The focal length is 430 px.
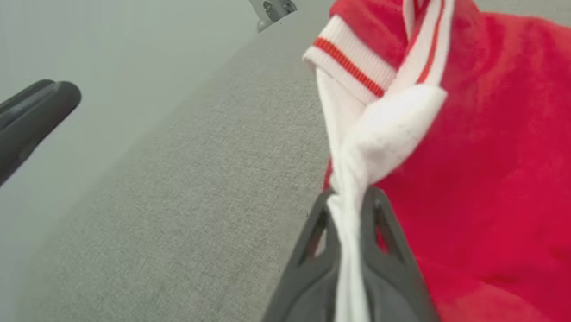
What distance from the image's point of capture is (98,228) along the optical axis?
0.38 m

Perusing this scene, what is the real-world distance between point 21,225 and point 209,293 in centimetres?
62.2

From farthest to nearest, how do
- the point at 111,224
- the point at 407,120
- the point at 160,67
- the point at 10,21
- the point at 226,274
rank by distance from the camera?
the point at 160,67, the point at 10,21, the point at 111,224, the point at 226,274, the point at 407,120

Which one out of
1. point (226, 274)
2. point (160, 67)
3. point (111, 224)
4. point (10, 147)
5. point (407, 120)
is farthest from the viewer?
point (160, 67)

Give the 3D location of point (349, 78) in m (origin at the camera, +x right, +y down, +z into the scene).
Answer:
(0.018, -0.024, 0.120)

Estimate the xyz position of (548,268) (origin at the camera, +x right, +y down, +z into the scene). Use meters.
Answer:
(0.098, 0.040, 0.147)

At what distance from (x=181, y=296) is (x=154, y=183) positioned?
0.14 meters

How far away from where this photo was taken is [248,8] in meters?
1.01

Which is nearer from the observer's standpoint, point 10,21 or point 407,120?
point 407,120

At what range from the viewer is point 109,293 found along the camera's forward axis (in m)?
0.31

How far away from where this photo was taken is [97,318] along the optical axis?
0.985 feet

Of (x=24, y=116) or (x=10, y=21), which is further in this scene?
(x=10, y=21)

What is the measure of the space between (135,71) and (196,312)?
2.337 ft

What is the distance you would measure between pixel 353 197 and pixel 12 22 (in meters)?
0.81

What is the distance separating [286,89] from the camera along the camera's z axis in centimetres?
37.8

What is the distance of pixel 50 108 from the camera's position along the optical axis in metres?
0.17

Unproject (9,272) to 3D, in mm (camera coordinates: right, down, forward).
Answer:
(-437, 178, 717)

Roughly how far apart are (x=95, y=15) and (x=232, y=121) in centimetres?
55.8

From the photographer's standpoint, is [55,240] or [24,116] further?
[55,240]

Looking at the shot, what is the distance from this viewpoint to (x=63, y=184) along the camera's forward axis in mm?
770

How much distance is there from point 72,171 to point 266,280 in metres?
0.66

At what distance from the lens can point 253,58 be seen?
50.1cm

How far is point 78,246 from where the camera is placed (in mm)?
380
